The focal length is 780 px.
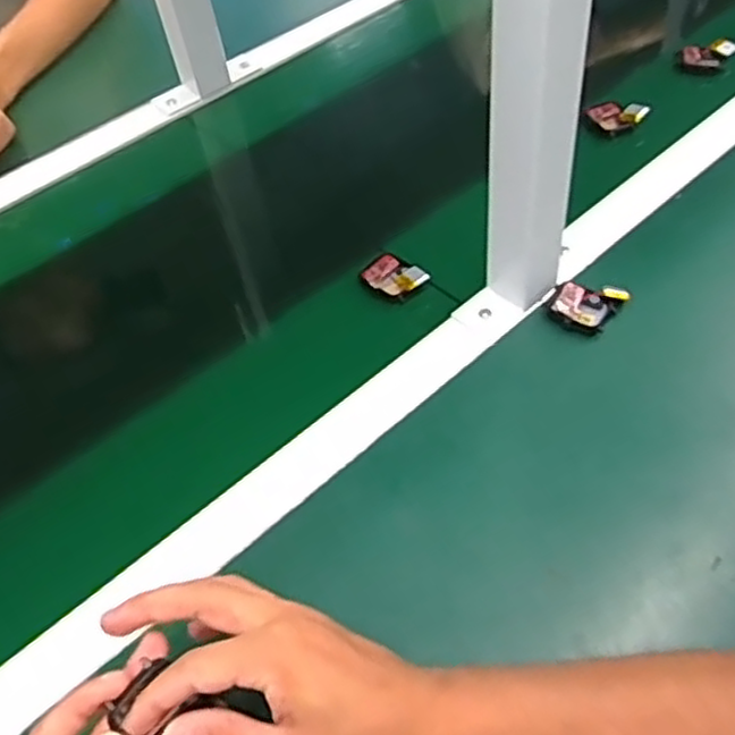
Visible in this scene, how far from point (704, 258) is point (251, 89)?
0.498m

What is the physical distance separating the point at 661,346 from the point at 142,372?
92.5cm

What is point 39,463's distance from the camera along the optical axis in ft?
4.216

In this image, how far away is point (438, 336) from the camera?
58.7cm

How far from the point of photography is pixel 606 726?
13.55 inches

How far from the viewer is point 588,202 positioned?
2.342 ft

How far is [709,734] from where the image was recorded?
1.098 ft

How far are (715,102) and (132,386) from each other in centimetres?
94.3

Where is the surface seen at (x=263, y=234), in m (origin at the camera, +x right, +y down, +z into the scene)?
(-0.126, -0.163, 0.949)

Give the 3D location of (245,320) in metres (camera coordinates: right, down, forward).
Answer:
(-0.177, -0.069, 1.145)

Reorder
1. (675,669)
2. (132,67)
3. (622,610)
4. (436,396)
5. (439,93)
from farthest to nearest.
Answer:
(132,67), (439,93), (436,396), (622,610), (675,669)

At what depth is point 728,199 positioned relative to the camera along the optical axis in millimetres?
623

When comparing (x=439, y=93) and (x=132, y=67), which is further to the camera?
(x=132, y=67)

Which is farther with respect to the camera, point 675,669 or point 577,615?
point 577,615

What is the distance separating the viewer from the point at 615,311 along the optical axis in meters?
0.562

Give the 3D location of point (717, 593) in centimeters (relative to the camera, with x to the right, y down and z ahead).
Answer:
(19.8, 12.7, 44.2)

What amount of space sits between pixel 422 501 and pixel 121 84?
0.771 meters

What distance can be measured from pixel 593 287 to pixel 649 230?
3.18 inches

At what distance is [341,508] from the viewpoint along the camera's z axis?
488mm

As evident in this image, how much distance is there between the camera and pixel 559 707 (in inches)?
13.74

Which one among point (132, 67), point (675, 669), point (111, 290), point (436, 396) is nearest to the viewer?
point (675, 669)

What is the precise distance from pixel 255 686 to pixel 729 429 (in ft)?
1.095

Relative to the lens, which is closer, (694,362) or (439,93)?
(694,362)
